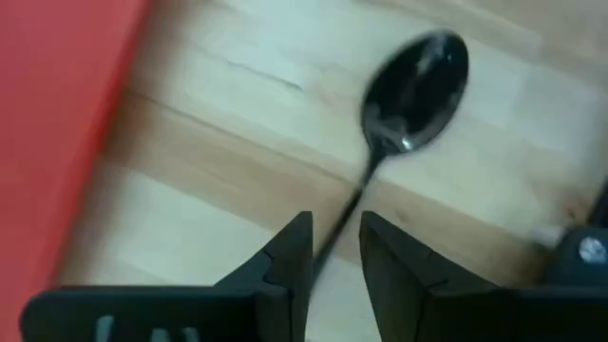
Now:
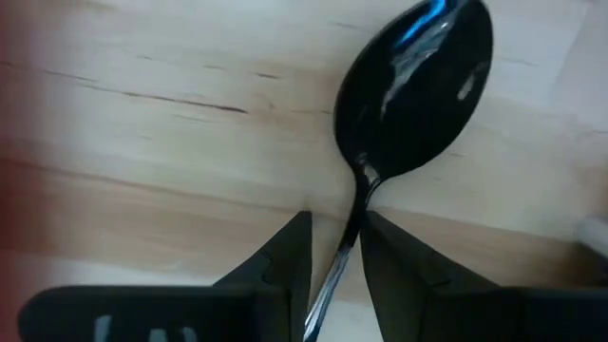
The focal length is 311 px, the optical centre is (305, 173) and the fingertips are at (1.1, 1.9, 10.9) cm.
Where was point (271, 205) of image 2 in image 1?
[304, 161]
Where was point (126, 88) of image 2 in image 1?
[229, 59]
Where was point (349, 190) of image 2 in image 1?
[362, 160]
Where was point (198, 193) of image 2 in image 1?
[254, 141]
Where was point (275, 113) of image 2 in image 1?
[323, 94]
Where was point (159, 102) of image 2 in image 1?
[246, 71]
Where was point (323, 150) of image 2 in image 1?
[350, 126]
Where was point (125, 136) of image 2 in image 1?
[217, 90]
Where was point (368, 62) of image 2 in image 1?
[386, 74]
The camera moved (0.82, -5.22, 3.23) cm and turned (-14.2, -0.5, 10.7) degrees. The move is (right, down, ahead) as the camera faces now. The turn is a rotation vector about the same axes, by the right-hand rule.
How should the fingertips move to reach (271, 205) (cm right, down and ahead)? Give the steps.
Same point in image 1: (304, 161)
Lens distortion: small
Without the rotation = (304, 161) rotated by (14.2, 0.5, -10.7) degrees = (297, 82)
Shift in y = 82 − 205 = -123 px
Pixels from centre = 82 − 173 = -91 px
Depth = (focal length × move down − pixels from centre × move ahead) / shift = (311 × (-5.22) − (-91) × 3.23) / (-123) = (-1623.42 − (-293.93)) / (-123) = -1329.49 / (-123) = 10.8 cm
Right of the camera = (x − centre x) × depth / focal length = (271 − 305) × 10.8 / 311 = -1.2 cm
Down from the camera = (y − centre y) × depth / focal length = (205 − 173) × 10.8 / 311 = 1.1 cm
Offset = (right, down, depth) − fingertips = (-1.2, 1.1, 10.8) − (1.1, 1.9, 10.9) = (-2.3, -0.8, -0.1) cm
Between the fingers? maybe
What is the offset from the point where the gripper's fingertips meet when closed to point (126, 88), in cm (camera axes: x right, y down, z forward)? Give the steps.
Same point in image 1: (229, 59)
Lens distortion: small
Without the rotation = (229, 59) rotated by (14.2, 0.5, -10.7) degrees = (192, -19)
Shift in y = -19 − 88 = -107 px
Pixels from centre = -19 − 173 = -192 px
Depth = (focal length × move down − pixels from centre × move ahead) / shift = (311 × (-5.22) − (-192) × 3.23) / (-107) = (-1623.42 − (-620.16)) / (-107) = -1003.26 / (-107) = 9.4 cm
Right of the camera = (x − centre x) × depth / focal length = (126 − 305) × 9.4 / 311 = -5.4 cm
Down from the camera = (y − centre y) × depth / focal length = (88 − 173) × 9.4 / 311 = -2.6 cm
Offset = (right, down, depth) − fingertips = (-5.4, -2.6, 9.4) − (1.1, 1.9, 10.9) = (-6.5, -4.5, -1.5) cm
Between the fingers? no
